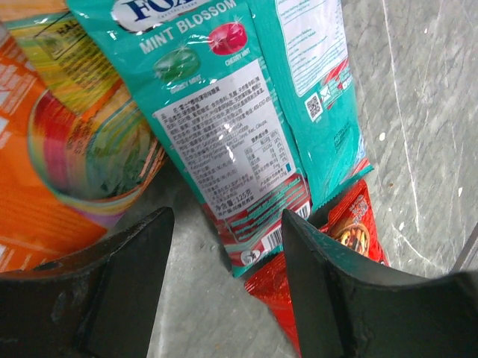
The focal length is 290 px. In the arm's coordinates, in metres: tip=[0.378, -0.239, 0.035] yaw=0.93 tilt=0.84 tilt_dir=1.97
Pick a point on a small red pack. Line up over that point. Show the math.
Small red pack: pixel (351, 225)
Going straight down, the gripper lands at: (240, 217)
Offset right in the picture ≈ 0.090 m
Offset up in the picture ≈ -0.020 m
Picture right, in the arm's axes = (cos(yaw), sin(yaw)) = (cos(0.93), sin(0.93)) = (0.598, 0.802)
Picture up, in the arm's axes = (-sin(yaw), cos(yaw)) = (-0.802, 0.598)
Move = offset right × picture right + offset up × picture up = 0.090 × (0.598, 0.802) + (-0.020) × (-0.802, 0.598) = (0.070, 0.060) m
New position = tip + move = (0.378, -0.239) + (0.070, 0.060) = (0.448, -0.179) m
Length of the move = √(0.070² + 0.060²) = 0.092 m
Lined up to begin with (within 0.02 m)? 0.092 ≥ 0.02, so no
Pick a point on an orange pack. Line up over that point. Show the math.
Orange pack: pixel (75, 171)
Going straight down, the gripper lands at: (240, 217)
Offset right in the picture ≈ -0.072 m
Offset up in the picture ≈ 0.030 m
Picture right, in the arm's axes = (cos(yaw), sin(yaw)) = (cos(0.93), sin(0.93)) = (0.598, 0.802)
Picture up, in the arm's axes = (-sin(yaw), cos(yaw)) = (-0.802, 0.598)
Move = offset right × picture right + offset up × picture up = -0.072 × (0.598, 0.802) + 0.030 × (-0.802, 0.598) = (-0.067, -0.040) m
New position = tip + move = (0.378, -0.239) + (-0.067, -0.040) = (0.311, -0.279) m
Length of the move = √((-0.067)² + (-0.040)²) = 0.078 m
Lined up to begin with (within 0.02 m)? 0.078 ≥ 0.02, so no
